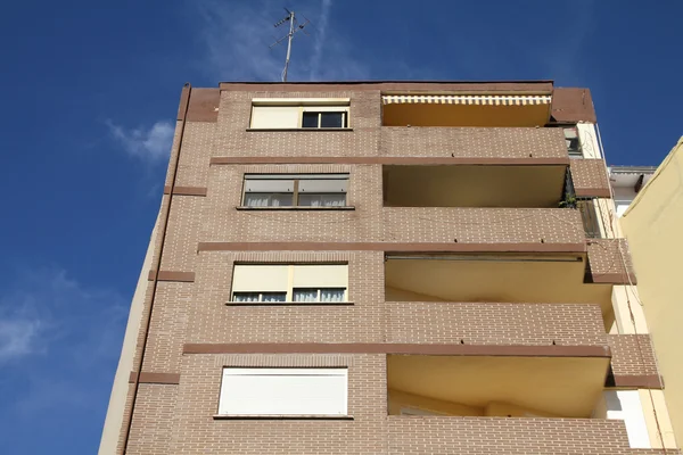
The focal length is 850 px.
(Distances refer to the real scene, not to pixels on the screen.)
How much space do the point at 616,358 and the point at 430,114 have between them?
25.6 feet

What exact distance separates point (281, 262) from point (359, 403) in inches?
146

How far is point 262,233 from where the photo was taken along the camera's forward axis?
722 inches

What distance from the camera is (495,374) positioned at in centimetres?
1706

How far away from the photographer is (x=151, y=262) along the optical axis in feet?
62.2

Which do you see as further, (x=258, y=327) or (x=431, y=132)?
(x=431, y=132)

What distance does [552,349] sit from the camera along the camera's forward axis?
1638 cm

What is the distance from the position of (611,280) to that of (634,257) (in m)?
0.79

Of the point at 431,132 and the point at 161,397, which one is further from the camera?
the point at 431,132

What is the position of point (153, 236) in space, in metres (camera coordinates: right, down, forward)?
(-4.53, 0.21, 20.38)

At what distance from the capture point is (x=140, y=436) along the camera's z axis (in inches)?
634

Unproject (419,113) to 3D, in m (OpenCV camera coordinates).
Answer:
(1.99, -2.92, 21.58)

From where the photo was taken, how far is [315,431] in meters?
15.2

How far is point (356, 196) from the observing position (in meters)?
19.1

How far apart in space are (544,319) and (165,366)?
25.0ft

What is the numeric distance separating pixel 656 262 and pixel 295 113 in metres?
9.18

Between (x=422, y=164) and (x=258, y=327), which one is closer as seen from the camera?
(x=258, y=327)

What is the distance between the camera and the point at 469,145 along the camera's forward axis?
20.0 metres

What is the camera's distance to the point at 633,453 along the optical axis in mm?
15227

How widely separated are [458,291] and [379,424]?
4.67 meters

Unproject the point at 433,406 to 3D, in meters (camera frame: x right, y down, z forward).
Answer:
(1.94, 3.79, 17.92)
